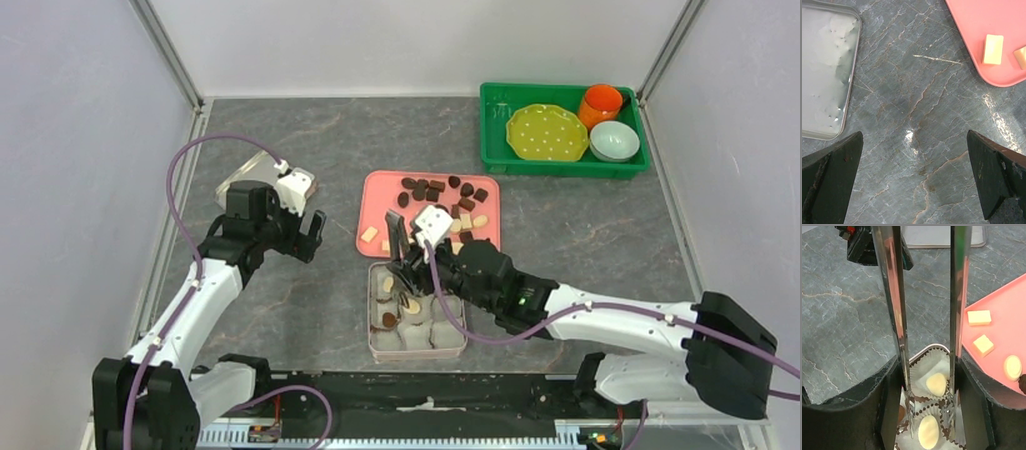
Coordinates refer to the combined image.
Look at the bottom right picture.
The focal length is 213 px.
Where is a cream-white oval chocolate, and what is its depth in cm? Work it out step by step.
Position in the image: (929, 432)
Opposite edges: (918, 431), (938, 433)
Size in pixels = sqrt((938 - 918)^2 + (433 - 431)^2) = 20 px
Real size ≈ 2.5 cm
Depth = focal length * real size / size in pixels = 213 * 2.5 / 20 = 26.6 cm
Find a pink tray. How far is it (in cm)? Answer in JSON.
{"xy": [1015, 308], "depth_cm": 36.2}
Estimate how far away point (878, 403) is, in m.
0.079
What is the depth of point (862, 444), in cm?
6.3
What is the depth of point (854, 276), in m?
0.424
